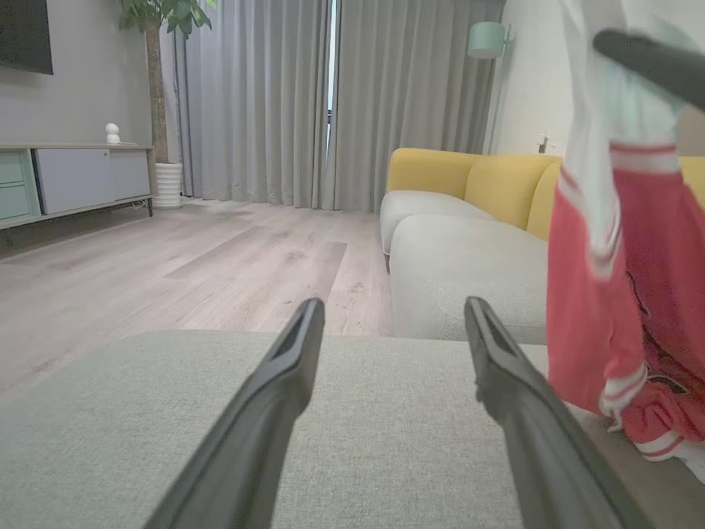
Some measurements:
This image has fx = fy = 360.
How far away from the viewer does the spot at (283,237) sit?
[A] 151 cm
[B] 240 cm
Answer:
[B] 240 cm
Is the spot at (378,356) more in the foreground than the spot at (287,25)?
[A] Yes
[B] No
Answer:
[A] Yes
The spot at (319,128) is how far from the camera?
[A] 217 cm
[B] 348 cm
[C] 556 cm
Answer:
[B] 348 cm
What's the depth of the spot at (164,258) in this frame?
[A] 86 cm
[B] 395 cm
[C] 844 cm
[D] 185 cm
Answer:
[D] 185 cm
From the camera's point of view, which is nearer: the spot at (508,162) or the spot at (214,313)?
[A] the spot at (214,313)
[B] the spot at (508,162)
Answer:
[A] the spot at (214,313)
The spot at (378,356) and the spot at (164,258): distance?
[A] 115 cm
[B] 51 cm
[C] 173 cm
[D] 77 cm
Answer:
[C] 173 cm
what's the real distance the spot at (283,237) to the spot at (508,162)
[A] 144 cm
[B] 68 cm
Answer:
[A] 144 cm
